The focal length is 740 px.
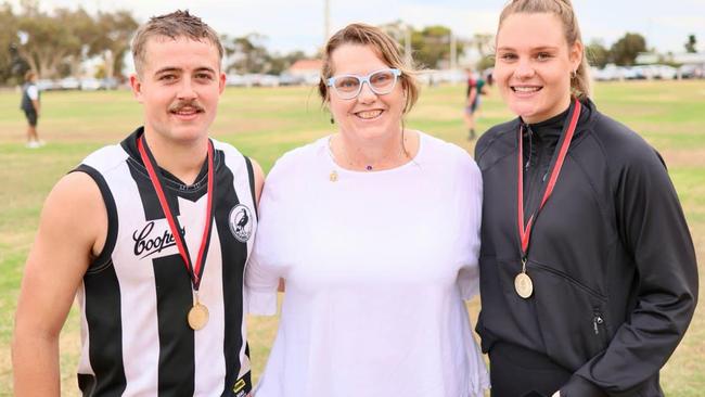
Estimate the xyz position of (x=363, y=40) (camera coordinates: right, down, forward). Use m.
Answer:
(0.05, -0.64, 2.98)

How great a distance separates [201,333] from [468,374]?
1.14 meters

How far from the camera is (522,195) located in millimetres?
2791

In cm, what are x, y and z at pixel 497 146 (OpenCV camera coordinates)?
(60, -21, 307)

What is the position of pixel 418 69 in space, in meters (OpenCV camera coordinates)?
(0.28, -0.56, 3.18)

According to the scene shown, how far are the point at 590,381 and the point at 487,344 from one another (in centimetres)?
48

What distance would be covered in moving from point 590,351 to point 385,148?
3.69ft

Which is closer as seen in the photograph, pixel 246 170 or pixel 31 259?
pixel 31 259

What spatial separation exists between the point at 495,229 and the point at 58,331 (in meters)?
1.68

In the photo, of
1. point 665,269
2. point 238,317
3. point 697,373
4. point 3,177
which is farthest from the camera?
point 3,177

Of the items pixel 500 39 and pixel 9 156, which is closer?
pixel 500 39

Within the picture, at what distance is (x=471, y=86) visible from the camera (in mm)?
21547

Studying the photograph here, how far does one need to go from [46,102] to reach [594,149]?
167 ft

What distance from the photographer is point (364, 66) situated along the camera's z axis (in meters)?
2.96

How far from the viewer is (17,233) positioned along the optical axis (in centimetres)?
954

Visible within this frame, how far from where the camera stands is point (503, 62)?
291 cm

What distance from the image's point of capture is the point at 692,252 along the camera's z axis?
2.64m

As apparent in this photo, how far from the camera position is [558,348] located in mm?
2672

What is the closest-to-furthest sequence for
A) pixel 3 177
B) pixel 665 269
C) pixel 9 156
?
pixel 665 269 < pixel 3 177 < pixel 9 156

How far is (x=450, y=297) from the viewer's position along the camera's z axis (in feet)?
9.67

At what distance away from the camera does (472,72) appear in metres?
23.5

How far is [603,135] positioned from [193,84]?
152 centimetres
